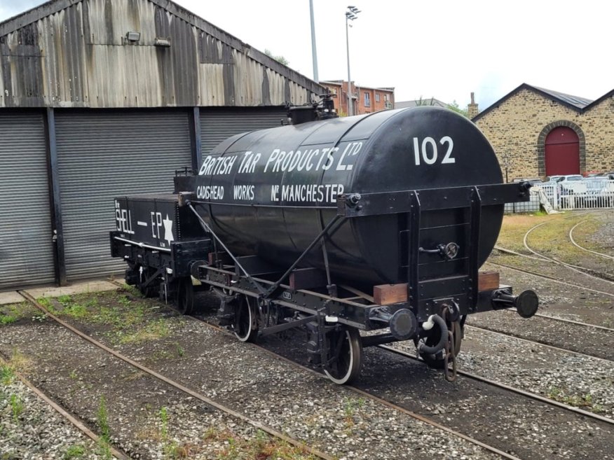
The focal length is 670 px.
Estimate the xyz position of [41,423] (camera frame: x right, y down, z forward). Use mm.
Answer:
(-2814, 2046, 7086)

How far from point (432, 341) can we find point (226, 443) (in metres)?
3.16

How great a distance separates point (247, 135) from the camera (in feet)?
35.2

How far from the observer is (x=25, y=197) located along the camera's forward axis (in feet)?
55.0

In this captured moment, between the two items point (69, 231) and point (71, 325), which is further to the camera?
point (69, 231)

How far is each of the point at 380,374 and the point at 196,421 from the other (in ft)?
8.25

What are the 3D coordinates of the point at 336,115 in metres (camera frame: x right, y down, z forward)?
(0.42, -1.65, 9.65)

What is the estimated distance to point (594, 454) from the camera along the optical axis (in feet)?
19.5

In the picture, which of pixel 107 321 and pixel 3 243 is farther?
pixel 3 243

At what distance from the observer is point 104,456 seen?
614 cm

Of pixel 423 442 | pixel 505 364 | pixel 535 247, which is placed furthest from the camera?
pixel 535 247

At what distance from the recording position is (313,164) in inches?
316

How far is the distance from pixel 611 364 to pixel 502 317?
3.13m

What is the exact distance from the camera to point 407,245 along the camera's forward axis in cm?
739

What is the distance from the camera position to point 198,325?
11711 millimetres

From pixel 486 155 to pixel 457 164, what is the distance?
448mm

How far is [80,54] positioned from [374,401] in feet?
41.9

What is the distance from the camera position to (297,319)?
27.6 feet

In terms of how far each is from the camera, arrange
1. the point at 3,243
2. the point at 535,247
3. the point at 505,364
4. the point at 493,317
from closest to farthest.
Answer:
the point at 505,364 → the point at 493,317 → the point at 3,243 → the point at 535,247

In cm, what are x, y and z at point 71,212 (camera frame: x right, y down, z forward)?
(-610, -45, 1731)

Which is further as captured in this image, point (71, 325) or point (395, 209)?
point (71, 325)

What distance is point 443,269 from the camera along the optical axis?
7707mm

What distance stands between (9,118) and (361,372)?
39.6 ft
